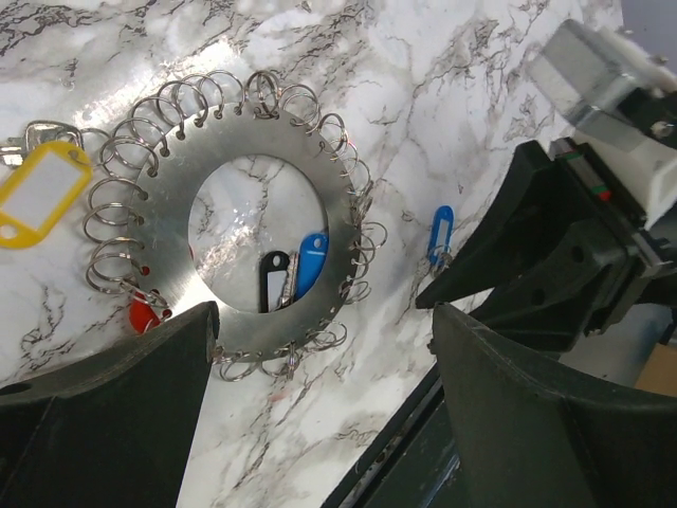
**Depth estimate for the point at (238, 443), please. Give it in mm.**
237 millimeters

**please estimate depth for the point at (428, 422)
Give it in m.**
0.350 meters

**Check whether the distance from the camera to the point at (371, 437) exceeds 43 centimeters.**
nope

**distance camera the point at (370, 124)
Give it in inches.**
10.9 inches

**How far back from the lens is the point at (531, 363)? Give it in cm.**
8.9 centimeters

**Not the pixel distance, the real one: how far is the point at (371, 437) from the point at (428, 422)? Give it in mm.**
68 millimeters

